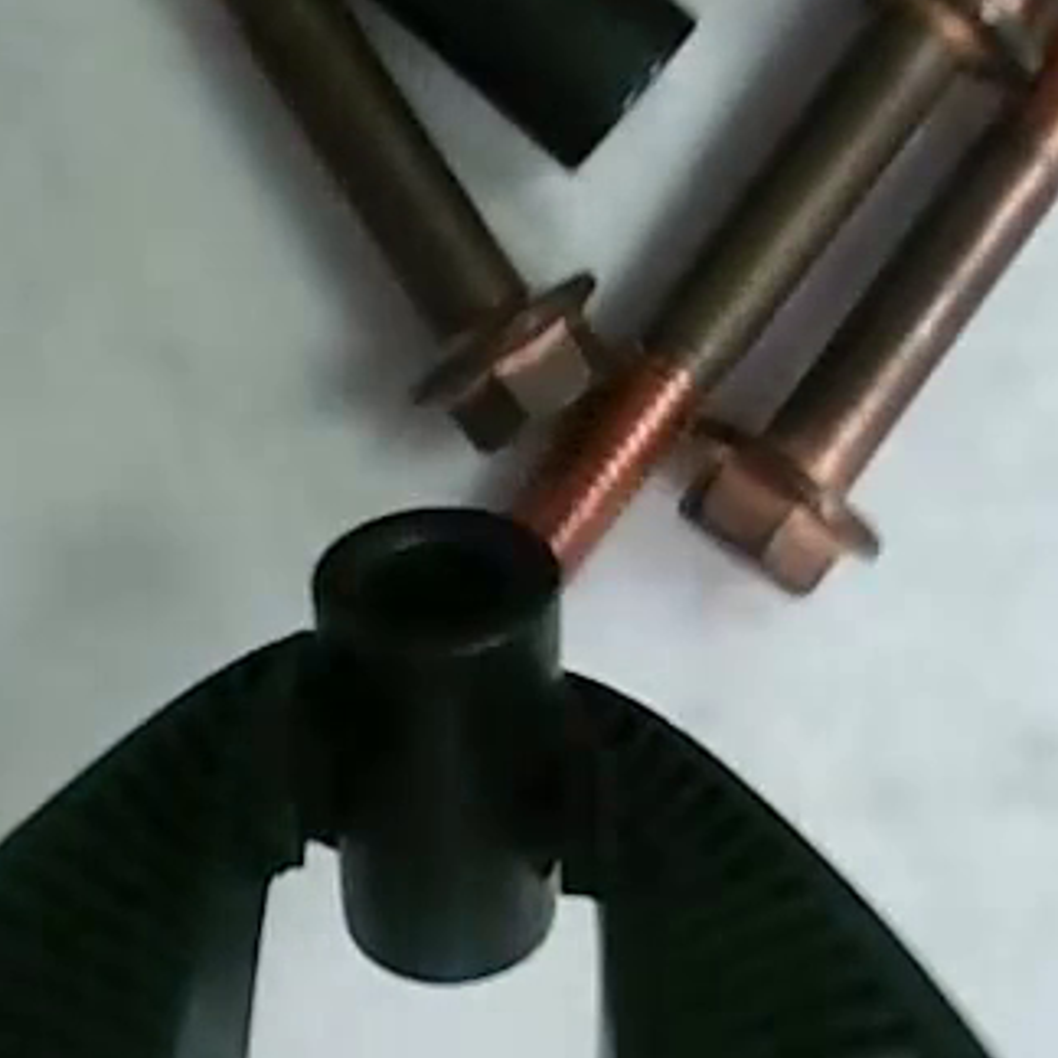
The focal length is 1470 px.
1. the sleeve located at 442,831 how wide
18 millimeters
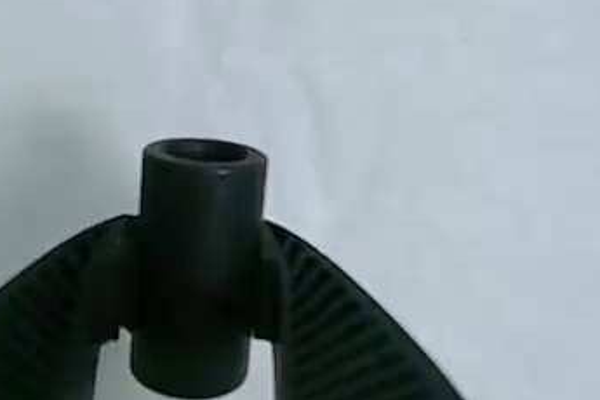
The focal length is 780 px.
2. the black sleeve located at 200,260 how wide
20 millimeters
